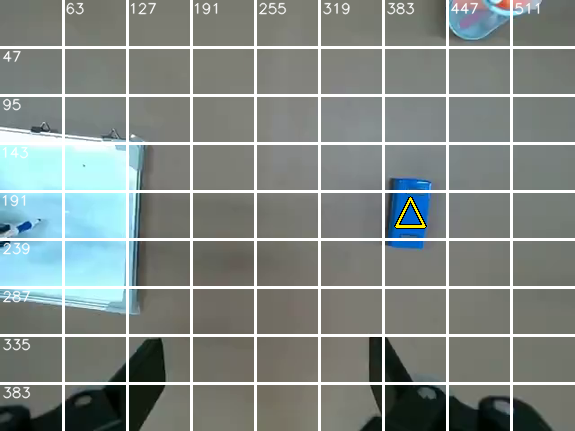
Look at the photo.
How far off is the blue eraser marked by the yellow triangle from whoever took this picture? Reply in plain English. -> Estimated at 538 mm.
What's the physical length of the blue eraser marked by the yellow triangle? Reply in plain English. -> around 111 mm
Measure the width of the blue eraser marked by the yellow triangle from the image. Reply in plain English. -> Best guess: 61 mm.
